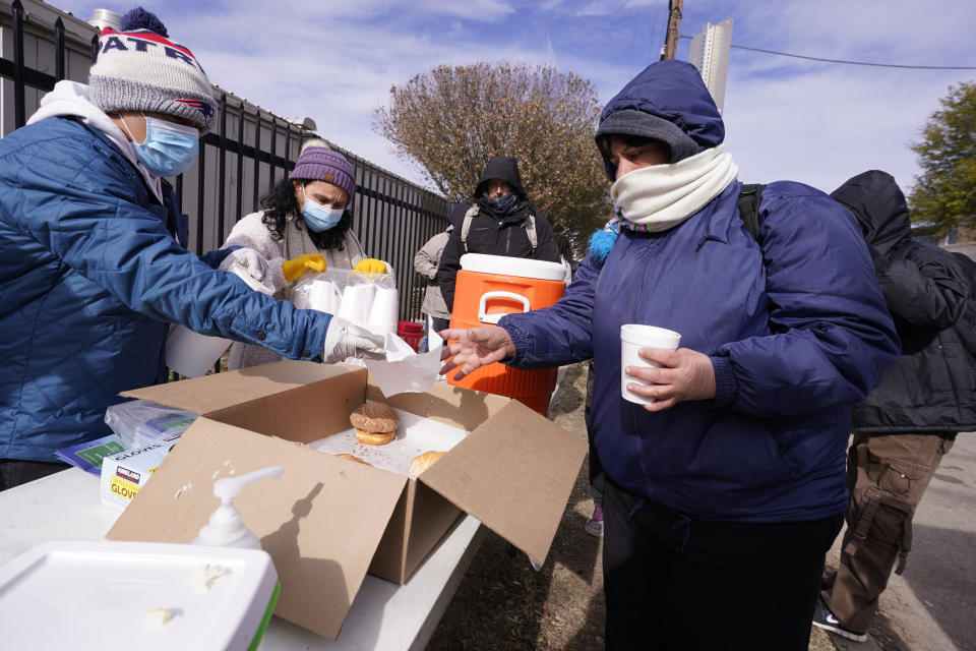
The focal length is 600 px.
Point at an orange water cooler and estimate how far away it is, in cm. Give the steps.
Location: (498, 300)
Edges: (500, 255), (514, 398)
Size in pixels = √((514 − 500)² + (398 − 255)²) = 144 px
Actual size ≈ 41.5 cm
Distance = focal length × actual size / size in pixels = 600 × 41.5 / 144 = 172.9 cm
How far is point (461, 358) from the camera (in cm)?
146.3
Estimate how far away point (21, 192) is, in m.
1.11
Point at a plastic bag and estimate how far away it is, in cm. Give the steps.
Location: (352, 297)
Edges: (295, 285), (399, 307)
Size in pixels = √((399 − 295)² + (307 − 285)²) = 106 px
Actual size ≈ 30.2 cm
Distance = focal length × actual size / size in pixels = 600 × 30.2 / 106 = 170.9 cm
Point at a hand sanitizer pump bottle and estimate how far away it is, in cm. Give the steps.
Location: (230, 516)
Edges: (215, 546), (261, 468)
Size in pixels = √((261 − 215)² + (546 − 468)²) = 91 px
Actual size ≈ 11.7 cm
Distance = focal length × actual size / size in pixels = 600 × 11.7 / 91 = 77.1 cm
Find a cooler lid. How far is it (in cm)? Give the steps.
Location: (512, 267)
Edges: (461, 260), (565, 273)
Size in pixels = √((565 − 461)² + (273 − 260)²) = 105 px
Actual size ≈ 30.3 cm
Distance = focal length × actual size / size in pixels = 600 × 30.3 / 105 = 173.1 cm
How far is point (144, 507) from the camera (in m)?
0.97
